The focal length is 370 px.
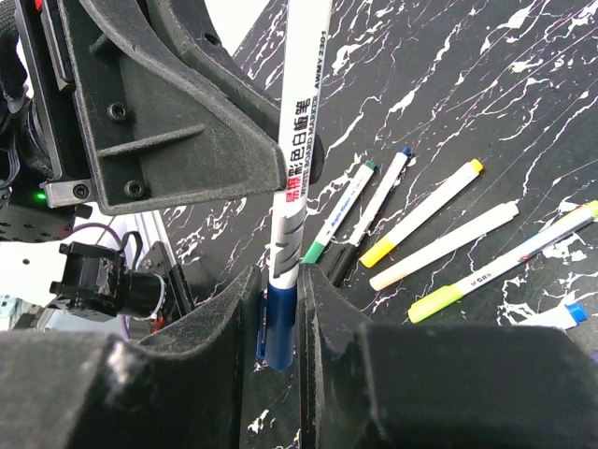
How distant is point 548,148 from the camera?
25.8cm

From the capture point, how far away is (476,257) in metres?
0.27

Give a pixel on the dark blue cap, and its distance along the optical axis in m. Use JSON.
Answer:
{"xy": [279, 323], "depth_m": 0.132}

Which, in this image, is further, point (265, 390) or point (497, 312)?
point (265, 390)

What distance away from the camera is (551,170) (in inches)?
9.93

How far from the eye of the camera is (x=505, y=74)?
29.6cm

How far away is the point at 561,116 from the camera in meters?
0.26

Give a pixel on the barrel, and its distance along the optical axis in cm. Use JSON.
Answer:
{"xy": [301, 140], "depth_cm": 10.2}

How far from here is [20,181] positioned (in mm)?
226

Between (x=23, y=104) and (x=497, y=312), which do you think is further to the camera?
(x=497, y=312)

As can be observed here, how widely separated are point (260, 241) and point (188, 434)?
38.1cm

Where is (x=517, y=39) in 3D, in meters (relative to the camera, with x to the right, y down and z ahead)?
(0.178, -0.154, 0.298)

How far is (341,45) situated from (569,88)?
0.26 meters

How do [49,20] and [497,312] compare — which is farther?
[497,312]

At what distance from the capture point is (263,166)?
0.11 meters

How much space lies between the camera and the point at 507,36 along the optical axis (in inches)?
11.99

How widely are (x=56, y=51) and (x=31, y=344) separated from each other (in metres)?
0.14

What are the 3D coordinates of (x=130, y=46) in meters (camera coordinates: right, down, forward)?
(-0.055, -0.059, 0.119)

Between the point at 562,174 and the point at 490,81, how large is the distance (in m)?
0.10
